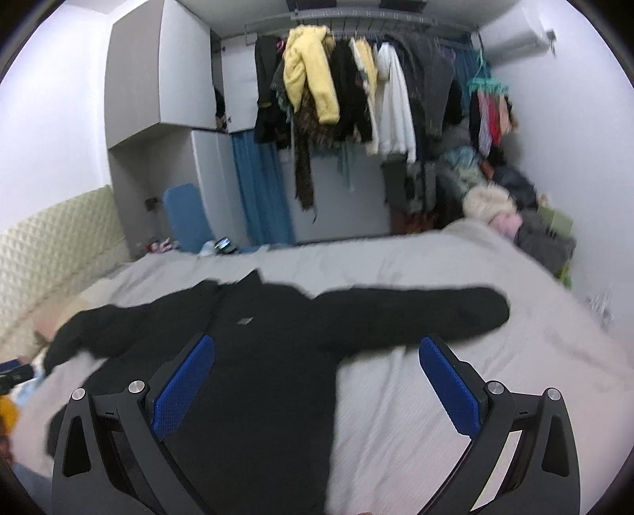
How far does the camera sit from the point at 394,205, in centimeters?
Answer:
208 centimeters, roughly.
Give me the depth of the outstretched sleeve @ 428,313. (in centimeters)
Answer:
Roughly 43 centimeters from the viewpoint.
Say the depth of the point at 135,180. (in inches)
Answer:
The point at 135,180 sits about 49 inches away.
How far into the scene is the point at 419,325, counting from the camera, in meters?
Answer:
The camera is 0.42 meters from the point at 419,325.
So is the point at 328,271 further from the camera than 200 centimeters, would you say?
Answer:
nope
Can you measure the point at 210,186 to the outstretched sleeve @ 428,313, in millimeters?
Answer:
I'd say 1612 millimeters.
